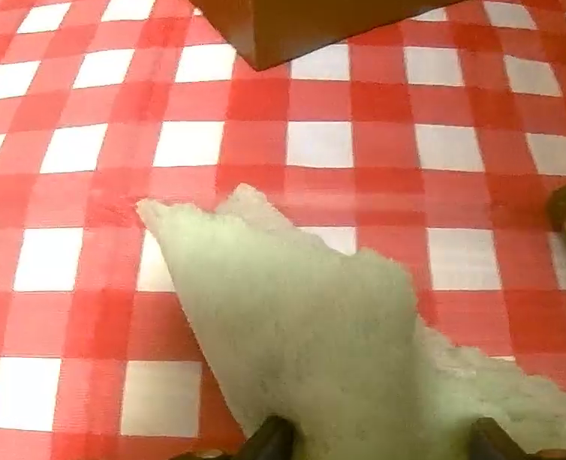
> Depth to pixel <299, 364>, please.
~0.141 m.
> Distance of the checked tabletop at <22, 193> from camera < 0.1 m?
No.
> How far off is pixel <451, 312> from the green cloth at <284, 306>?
~0.074 m.
